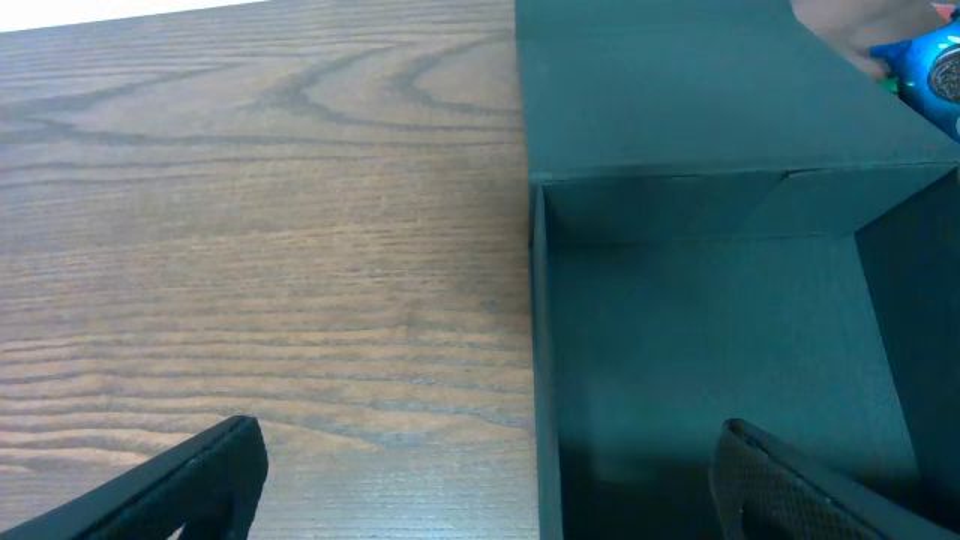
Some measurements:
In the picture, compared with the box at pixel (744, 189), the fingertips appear lower.
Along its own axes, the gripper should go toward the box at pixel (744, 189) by 134 mm right and 1 mm up.
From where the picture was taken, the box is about 248 mm away.
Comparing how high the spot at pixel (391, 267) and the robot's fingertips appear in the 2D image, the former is higher.
